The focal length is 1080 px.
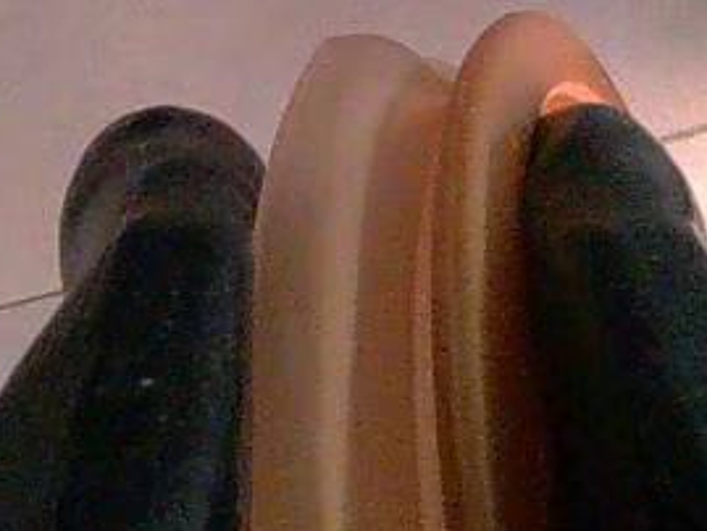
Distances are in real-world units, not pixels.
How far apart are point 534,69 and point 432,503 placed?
49 mm

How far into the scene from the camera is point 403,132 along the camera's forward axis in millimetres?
91

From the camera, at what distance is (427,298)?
79 mm

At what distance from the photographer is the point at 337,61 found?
101 mm

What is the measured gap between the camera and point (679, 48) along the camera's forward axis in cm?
68.3

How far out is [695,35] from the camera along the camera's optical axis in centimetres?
68.4

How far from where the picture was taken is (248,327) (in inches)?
3.00

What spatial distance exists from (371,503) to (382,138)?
1.26 inches

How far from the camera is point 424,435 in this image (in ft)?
0.242

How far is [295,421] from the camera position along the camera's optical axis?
2.90 inches

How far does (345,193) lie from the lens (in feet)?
0.279

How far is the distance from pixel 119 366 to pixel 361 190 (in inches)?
1.07

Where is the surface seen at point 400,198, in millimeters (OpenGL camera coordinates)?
(4, 5, -85)

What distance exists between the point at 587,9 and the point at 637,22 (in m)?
0.035

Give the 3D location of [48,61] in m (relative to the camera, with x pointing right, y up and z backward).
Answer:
(-0.181, 0.120, -0.615)

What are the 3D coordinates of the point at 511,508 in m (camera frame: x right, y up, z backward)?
(0.010, -0.015, -0.071)
